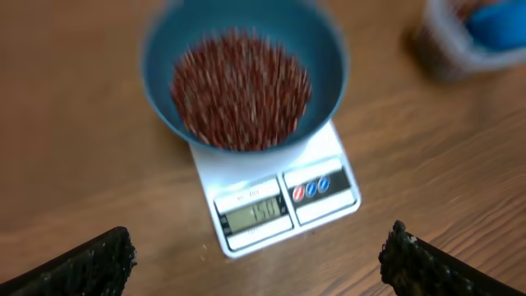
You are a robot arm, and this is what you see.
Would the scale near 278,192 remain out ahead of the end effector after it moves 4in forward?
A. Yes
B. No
A
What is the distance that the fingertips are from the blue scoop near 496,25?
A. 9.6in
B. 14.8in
B
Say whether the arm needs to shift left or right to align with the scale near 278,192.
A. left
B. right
B
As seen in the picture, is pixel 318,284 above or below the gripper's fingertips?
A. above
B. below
B
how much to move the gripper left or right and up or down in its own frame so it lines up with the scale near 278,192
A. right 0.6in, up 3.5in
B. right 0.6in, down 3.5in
B
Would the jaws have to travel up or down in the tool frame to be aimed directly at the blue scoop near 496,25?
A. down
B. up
B
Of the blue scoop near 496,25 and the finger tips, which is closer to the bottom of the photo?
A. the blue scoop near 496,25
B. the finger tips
B
